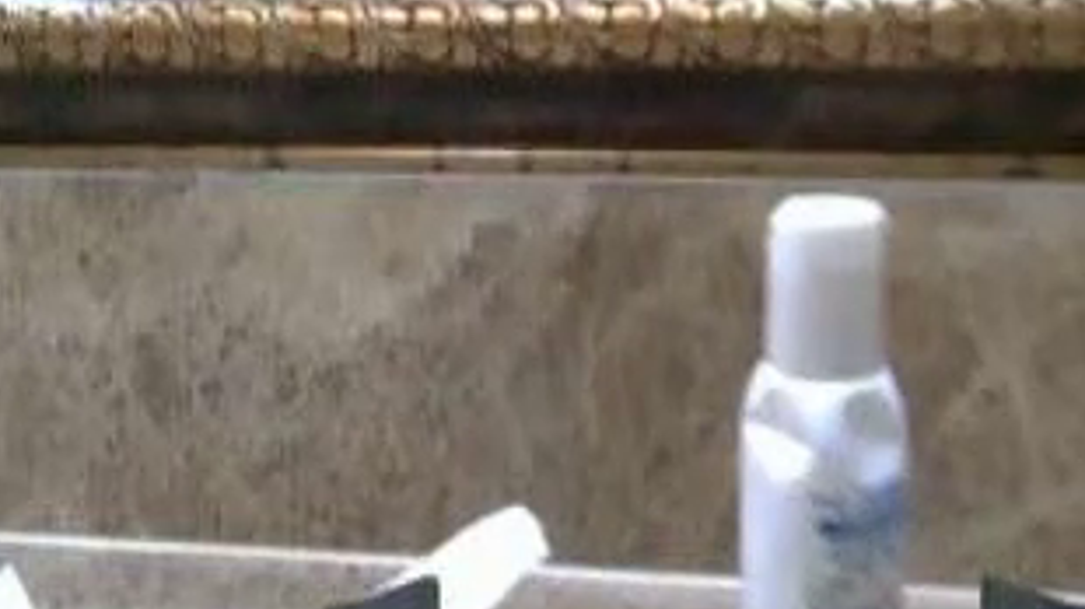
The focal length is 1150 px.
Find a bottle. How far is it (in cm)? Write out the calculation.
Pixel: (827, 414)
Endpoints: (743, 469), (908, 469)
Size in the image = 908 - 743 = 165 px
Actual size ≈ 3.8 cm
Depth = focal length × actual size / size in the image = 1150 × 3.8 / 165 = 26.5 cm
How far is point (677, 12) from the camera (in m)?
0.42
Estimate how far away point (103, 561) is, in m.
0.47
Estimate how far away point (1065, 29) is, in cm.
40.3
